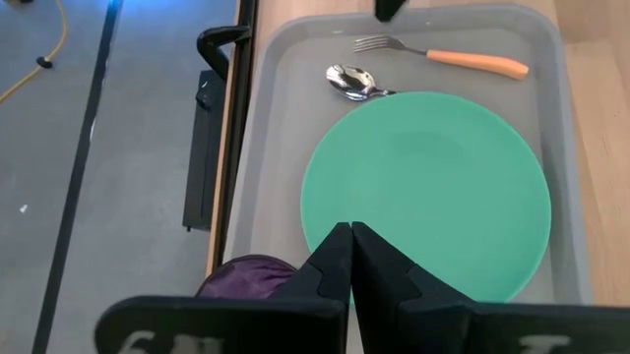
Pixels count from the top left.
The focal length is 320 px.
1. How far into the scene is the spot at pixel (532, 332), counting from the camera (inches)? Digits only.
1.4
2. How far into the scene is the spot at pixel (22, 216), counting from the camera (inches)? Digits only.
61.8
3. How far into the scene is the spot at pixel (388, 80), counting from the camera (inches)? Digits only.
15.7
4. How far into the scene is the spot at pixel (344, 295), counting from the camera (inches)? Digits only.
2.4
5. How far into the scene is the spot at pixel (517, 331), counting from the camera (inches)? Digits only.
1.4
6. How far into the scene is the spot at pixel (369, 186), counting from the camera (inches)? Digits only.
14.2
